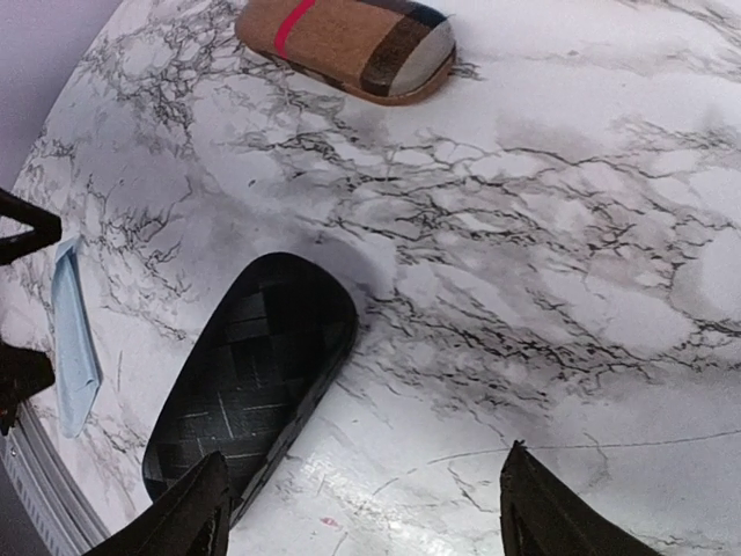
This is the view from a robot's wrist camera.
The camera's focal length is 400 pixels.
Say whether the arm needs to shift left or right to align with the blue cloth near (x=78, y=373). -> Left
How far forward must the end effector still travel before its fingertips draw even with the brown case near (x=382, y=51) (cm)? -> 14.1 centimeters
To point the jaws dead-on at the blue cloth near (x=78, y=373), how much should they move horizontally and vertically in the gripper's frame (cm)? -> 22.3 centimeters to the left, 9.2 centimeters down
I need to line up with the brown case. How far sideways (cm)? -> 1.0 centimeters to the right
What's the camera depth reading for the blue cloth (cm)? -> 25.3 centimeters
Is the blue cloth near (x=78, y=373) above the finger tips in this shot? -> Yes
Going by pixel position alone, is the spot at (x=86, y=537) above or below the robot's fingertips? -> Below
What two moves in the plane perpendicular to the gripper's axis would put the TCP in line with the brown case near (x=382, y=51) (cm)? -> 1.0 centimeters to the right, 10.9 centimeters up
